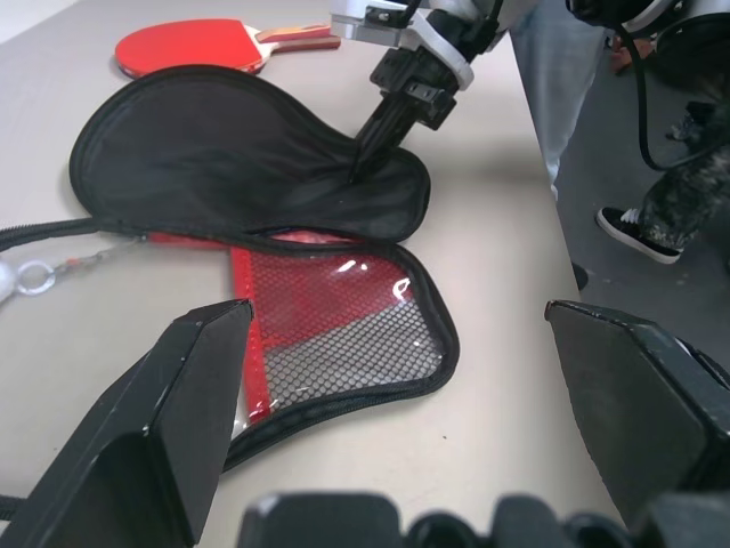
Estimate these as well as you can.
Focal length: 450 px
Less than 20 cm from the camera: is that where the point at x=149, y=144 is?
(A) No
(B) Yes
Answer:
A
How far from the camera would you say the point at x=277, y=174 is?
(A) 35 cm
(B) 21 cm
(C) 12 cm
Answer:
A
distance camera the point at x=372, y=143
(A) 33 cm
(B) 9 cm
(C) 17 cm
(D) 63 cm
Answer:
A
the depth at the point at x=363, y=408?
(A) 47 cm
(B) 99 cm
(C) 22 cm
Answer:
C
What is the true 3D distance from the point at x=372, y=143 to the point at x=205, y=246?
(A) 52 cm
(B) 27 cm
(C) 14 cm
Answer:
C
